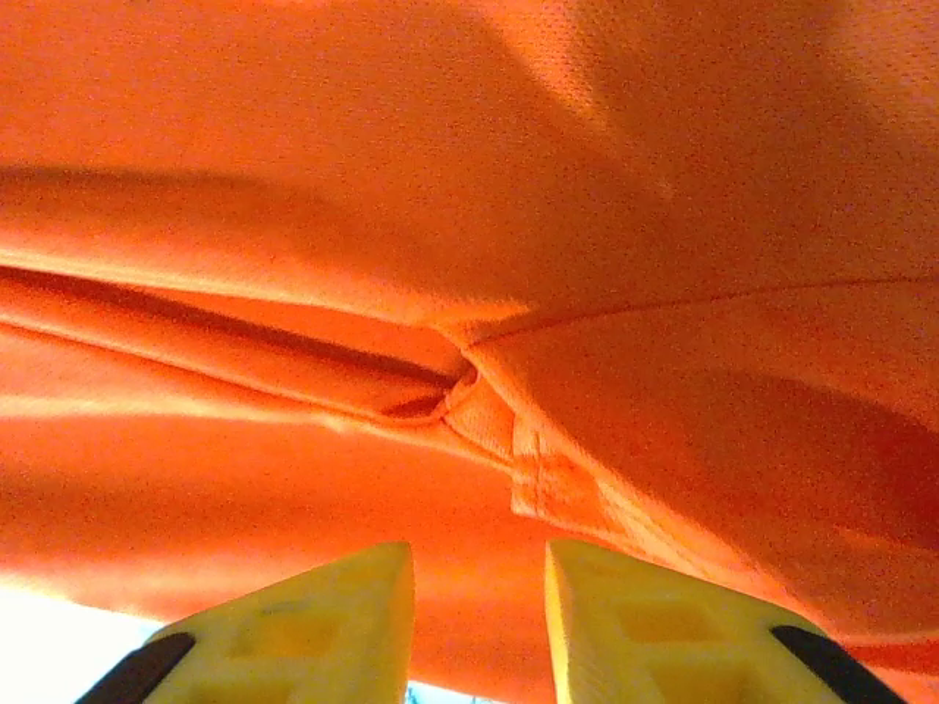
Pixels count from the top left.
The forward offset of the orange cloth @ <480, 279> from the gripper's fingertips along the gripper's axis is 59 mm.
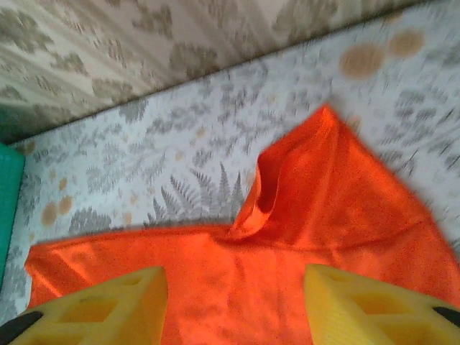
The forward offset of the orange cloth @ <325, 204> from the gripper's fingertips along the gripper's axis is 154 mm.
